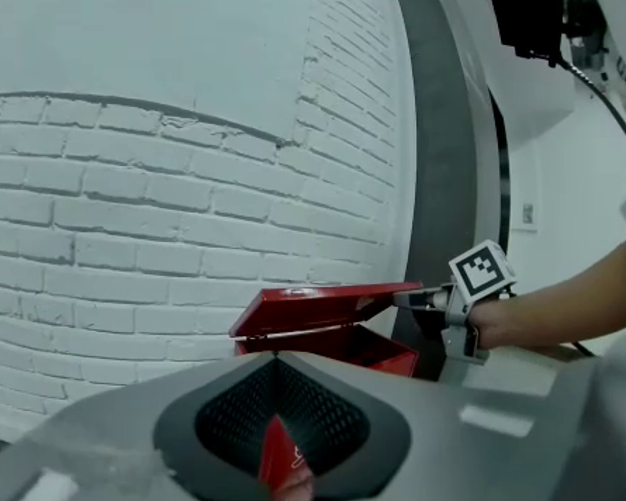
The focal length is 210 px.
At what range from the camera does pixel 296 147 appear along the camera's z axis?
44.9 centimetres

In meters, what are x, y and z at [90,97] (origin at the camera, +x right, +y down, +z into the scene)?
(-0.375, -0.276, 0.191)

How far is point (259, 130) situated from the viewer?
389 mm

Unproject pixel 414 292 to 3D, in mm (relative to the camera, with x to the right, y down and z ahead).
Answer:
(164, 66, 338)

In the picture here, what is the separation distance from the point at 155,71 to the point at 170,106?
86 mm

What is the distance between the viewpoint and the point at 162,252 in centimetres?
31.9

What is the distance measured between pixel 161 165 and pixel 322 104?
1.342 feet

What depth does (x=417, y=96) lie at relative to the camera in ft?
2.114

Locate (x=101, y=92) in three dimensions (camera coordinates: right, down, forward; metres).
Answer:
(-0.356, -0.287, 0.200)

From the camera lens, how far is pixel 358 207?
0.579 m

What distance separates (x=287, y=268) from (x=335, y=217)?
17.8cm

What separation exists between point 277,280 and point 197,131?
35.1 cm

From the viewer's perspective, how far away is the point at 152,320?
0.319 m

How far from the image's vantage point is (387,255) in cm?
67.7

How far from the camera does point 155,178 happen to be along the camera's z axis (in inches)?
11.53

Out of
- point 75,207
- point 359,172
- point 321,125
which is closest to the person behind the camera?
point 75,207

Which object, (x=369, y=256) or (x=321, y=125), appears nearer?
(x=321, y=125)

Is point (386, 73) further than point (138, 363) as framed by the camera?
Yes

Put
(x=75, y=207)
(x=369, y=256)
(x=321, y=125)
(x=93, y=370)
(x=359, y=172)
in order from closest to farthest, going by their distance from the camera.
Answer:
(x=75, y=207), (x=93, y=370), (x=321, y=125), (x=359, y=172), (x=369, y=256)

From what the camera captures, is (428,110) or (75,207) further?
(428,110)

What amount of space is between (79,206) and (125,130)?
0.160 m

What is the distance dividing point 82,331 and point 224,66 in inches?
23.75

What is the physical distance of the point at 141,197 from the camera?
284mm
